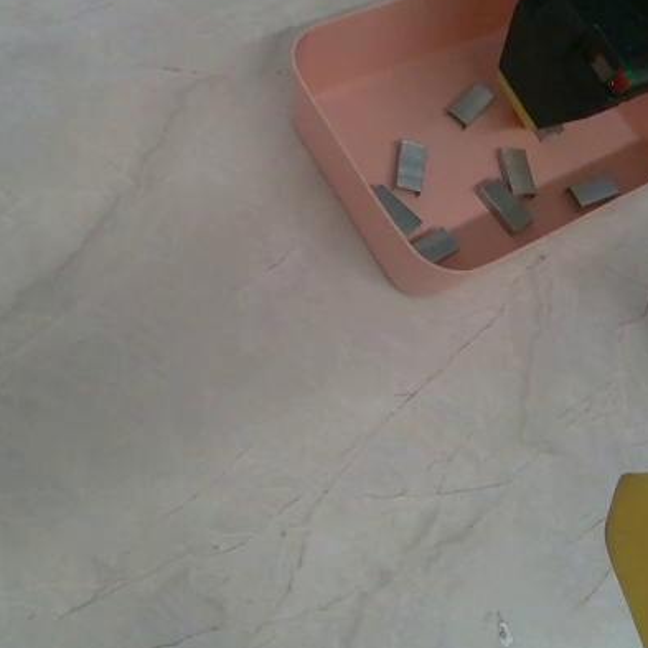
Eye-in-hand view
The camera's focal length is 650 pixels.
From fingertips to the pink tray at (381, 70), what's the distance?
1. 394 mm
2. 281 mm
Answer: 2
